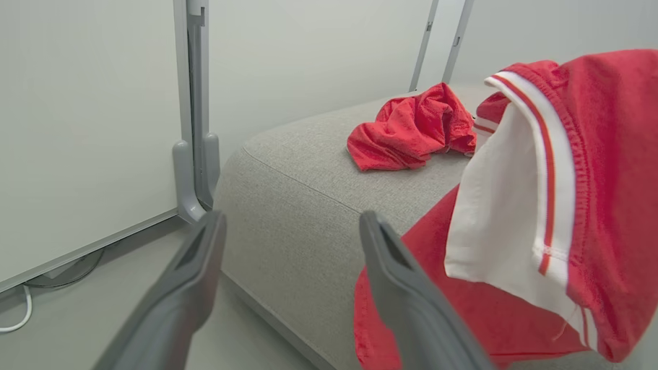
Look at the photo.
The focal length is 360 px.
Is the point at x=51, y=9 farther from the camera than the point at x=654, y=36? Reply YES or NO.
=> NO.
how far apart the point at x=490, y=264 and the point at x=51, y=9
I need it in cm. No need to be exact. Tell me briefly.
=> Around 63 centimetres, point to point.
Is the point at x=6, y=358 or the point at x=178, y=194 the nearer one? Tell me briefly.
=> The point at x=6, y=358 sits closer.
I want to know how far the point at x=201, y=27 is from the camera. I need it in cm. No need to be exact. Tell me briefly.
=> 68 centimetres.
